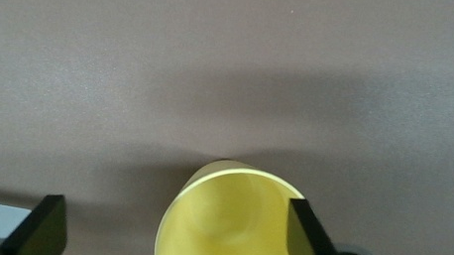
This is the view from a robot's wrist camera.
Q1. How far is the cup at (218, 249) in front of your fingers, counting only the direction they point in centimeters?
A1. About 6.9 centimetres.

Q2. to reach the cup at (218, 249) do the jaws go right?
A2. Yes.

Q3. Is the cup at (218, 249) higher or lower than the gripper's aim point in the wrist camera, and by what distance in centimeters?
A3. Down 5.3 centimetres.

